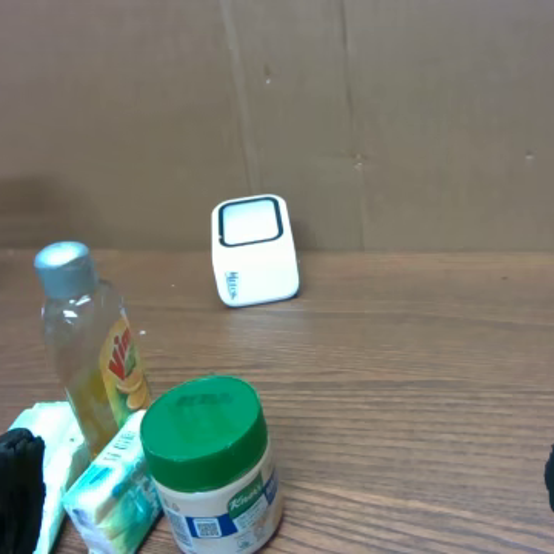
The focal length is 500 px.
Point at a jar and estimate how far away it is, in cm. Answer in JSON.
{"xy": [203, 428], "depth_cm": 26.0}
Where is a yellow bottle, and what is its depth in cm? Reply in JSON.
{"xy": [91, 347], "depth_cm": 30.7}
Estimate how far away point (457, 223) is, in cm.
60.4
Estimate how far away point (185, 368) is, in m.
0.461
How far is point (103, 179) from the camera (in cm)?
74.3
